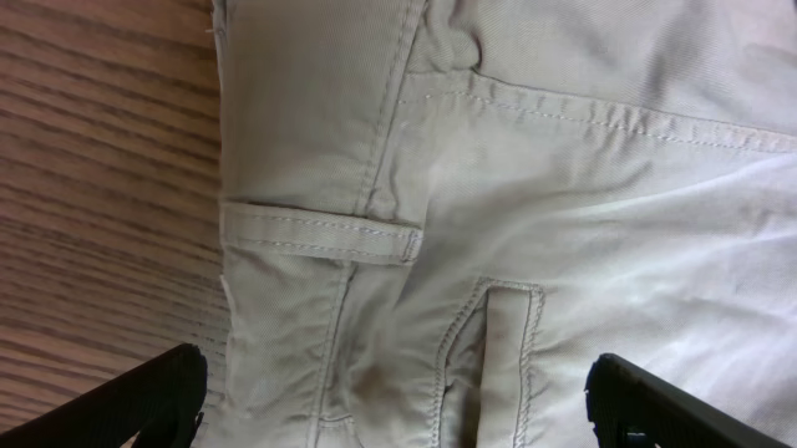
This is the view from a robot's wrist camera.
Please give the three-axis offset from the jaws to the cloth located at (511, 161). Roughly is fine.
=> Right: 4 cm; up: 3 cm; forward: 6 cm.
